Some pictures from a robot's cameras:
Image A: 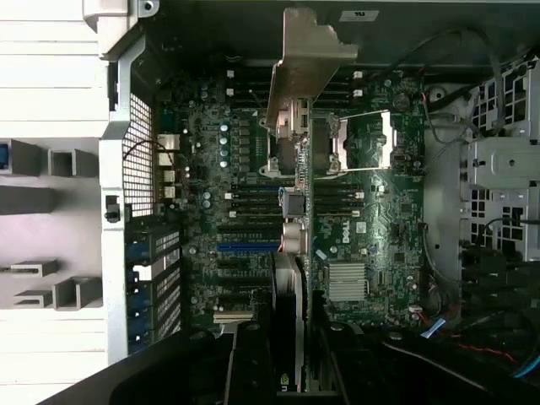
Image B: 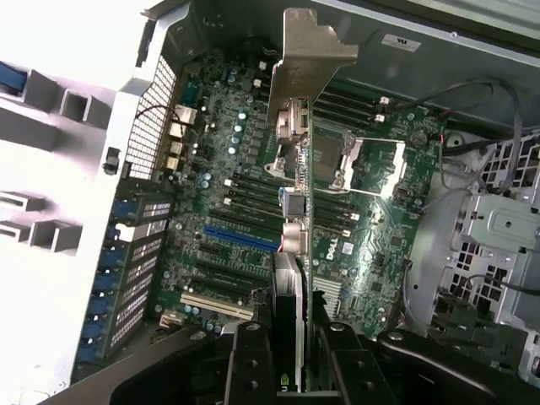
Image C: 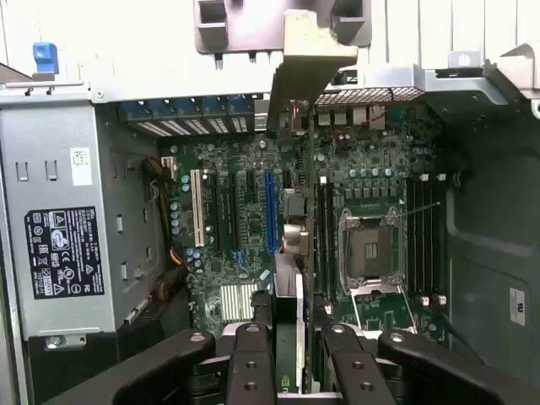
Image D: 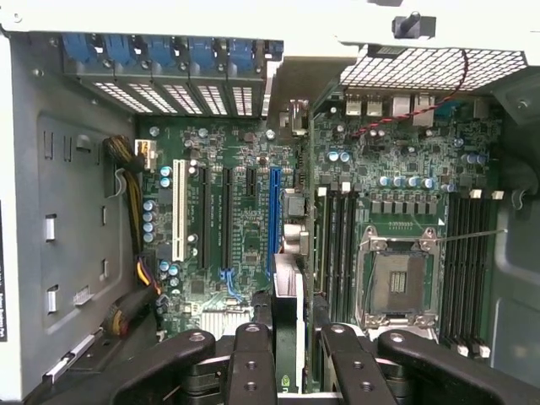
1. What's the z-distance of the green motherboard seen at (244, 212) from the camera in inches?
11.6 in
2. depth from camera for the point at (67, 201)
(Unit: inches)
7.4 in
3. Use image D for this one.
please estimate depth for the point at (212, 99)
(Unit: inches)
8.8 in
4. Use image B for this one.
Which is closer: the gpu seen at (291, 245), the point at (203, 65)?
The gpu seen at (291, 245)
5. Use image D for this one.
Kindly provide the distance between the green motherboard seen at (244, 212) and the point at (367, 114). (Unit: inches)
5.3 in
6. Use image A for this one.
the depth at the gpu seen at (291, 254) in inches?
5.8 in
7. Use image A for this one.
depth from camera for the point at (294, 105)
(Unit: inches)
5.5 in
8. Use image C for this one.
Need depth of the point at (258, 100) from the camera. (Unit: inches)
10.6 in
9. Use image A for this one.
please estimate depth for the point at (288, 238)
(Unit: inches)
5.9 in
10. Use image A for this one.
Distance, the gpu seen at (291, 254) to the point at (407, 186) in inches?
11.5 in
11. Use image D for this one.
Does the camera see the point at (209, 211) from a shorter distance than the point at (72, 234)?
No
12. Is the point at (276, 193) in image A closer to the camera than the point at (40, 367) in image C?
No
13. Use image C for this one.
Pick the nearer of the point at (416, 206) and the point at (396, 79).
The point at (396, 79)
